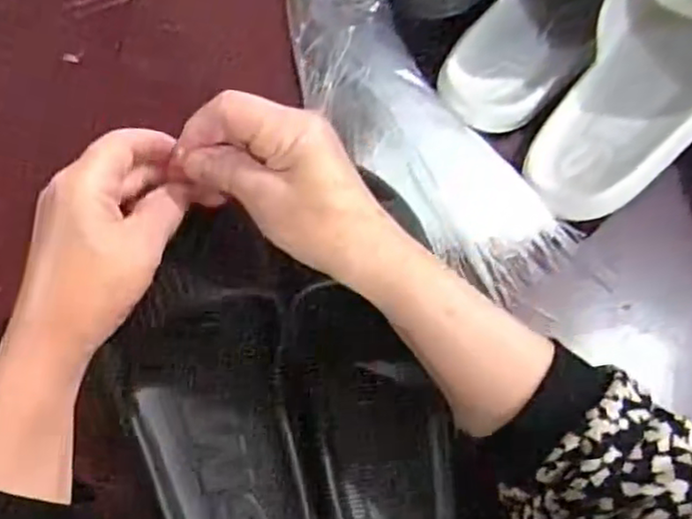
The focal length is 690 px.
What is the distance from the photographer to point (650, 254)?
1.898ft

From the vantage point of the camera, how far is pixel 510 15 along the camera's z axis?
1.928 ft

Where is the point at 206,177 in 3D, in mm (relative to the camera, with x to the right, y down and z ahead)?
(-73, -42, 357)

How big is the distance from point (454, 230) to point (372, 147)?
0.091 meters

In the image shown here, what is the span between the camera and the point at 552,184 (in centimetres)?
52.5

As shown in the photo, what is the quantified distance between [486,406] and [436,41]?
1.223ft

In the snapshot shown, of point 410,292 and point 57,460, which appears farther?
point 410,292

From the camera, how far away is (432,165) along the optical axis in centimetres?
52.3

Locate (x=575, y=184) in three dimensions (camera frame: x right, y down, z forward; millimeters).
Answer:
(164, -53, 520)

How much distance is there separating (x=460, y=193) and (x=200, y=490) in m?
0.280

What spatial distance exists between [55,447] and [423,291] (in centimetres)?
19.6

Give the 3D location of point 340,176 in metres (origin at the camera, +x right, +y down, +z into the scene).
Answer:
(-0.003, -0.039, 0.337)

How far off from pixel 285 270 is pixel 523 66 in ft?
0.949

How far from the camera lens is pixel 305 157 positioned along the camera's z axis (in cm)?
33.6

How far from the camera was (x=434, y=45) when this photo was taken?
2.043 feet

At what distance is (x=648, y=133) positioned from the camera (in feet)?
1.689

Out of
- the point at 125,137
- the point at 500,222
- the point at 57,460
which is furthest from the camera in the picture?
the point at 500,222

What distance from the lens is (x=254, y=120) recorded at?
344 mm

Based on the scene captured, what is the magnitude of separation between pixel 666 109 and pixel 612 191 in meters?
0.068

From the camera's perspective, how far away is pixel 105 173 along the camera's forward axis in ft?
1.102

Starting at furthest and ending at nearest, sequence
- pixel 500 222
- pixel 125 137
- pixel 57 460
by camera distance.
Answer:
pixel 500 222
pixel 125 137
pixel 57 460

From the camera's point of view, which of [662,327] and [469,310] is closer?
[469,310]
